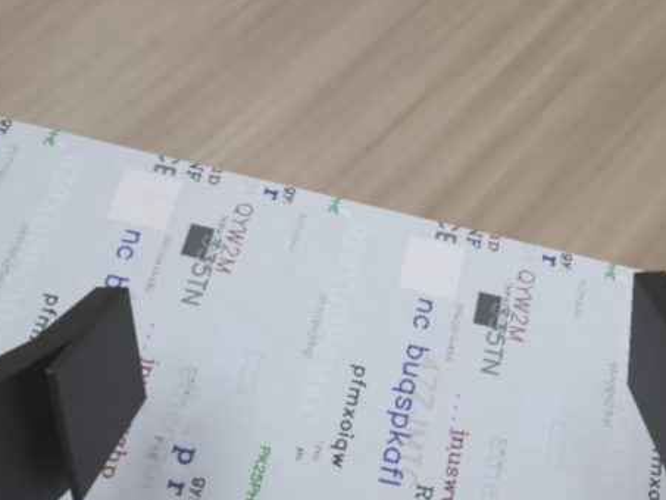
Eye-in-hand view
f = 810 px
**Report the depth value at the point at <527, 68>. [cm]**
20.6 cm

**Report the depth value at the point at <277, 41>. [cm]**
20.7 cm

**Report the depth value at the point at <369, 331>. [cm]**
17.8 cm

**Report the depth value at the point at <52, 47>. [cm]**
20.5 cm

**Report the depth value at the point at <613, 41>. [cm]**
21.0 cm

